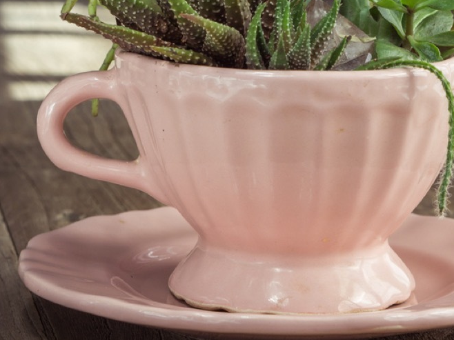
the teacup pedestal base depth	18.5 inches
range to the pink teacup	17.8 inches
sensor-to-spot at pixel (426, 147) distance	18.3 inches
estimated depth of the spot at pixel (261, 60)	17.7 inches
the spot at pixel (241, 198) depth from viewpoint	18.0 inches
